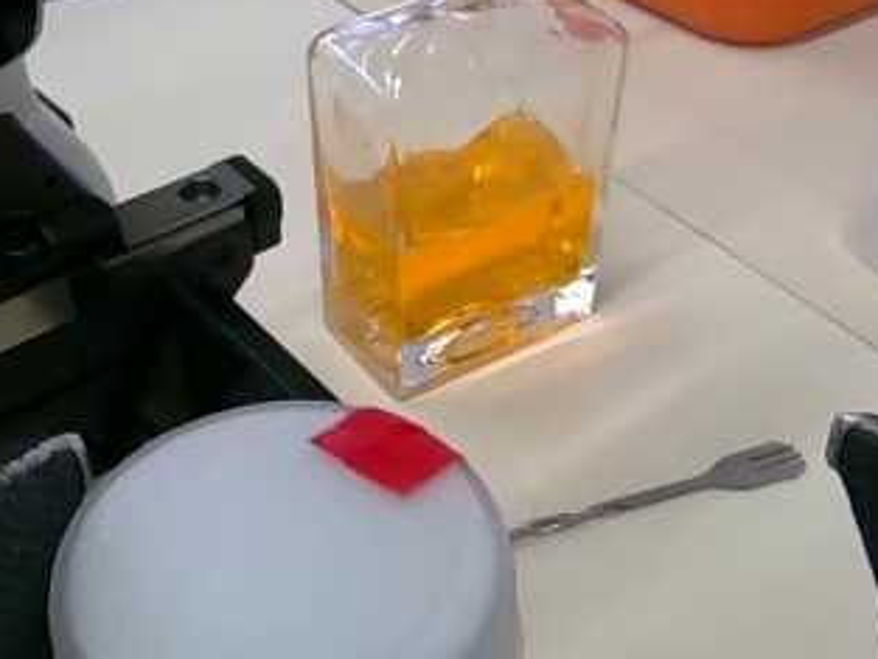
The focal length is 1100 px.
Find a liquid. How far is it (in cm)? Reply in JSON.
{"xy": [458, 248], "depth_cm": 36.8}
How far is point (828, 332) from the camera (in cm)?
40.9
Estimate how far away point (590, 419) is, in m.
0.376
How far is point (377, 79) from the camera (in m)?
0.345
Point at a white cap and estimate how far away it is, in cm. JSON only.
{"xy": [284, 635], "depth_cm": 8.2}
